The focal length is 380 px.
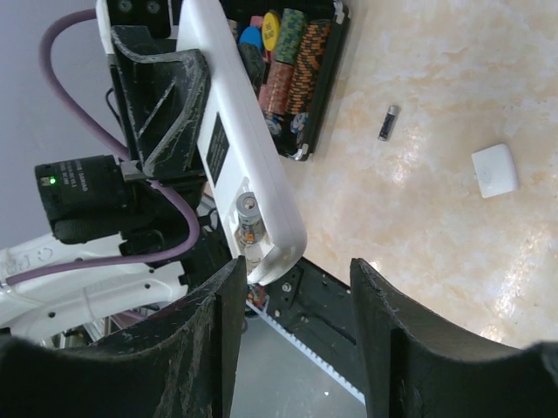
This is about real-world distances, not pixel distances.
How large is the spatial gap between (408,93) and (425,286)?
0.745ft

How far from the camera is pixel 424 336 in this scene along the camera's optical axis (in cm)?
7.1

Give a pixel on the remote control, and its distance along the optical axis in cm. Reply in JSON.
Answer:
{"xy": [234, 131], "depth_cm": 14.9}

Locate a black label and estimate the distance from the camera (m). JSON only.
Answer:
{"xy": [218, 149], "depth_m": 0.168}

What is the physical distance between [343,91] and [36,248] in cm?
38.7

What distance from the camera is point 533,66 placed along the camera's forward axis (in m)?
0.34

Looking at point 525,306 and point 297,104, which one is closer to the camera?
point 525,306

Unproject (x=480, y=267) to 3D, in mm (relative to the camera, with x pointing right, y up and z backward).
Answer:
(214, -62, -381)

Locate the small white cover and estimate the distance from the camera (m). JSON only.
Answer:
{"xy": [494, 171], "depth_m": 0.366}

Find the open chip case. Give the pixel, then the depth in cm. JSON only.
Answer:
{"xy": [322, 96], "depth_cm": 49.5}

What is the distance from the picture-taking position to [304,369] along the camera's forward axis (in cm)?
55.5

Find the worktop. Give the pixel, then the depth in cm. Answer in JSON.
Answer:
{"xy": [547, 79], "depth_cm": 33.3}

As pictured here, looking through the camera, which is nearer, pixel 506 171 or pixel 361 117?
pixel 506 171

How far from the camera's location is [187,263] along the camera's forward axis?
0.49 m

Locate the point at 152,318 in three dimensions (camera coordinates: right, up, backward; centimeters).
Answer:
(-2.9, -2.5, -9.0)

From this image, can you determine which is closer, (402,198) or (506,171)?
(506,171)

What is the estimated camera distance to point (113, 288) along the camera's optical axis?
0.45 metres

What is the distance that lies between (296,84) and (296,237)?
401 millimetres

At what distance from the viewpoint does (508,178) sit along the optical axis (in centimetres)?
35.8

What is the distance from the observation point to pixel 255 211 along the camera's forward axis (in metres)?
0.14

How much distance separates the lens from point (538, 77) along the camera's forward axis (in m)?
0.34

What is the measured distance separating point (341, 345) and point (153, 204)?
0.32 metres
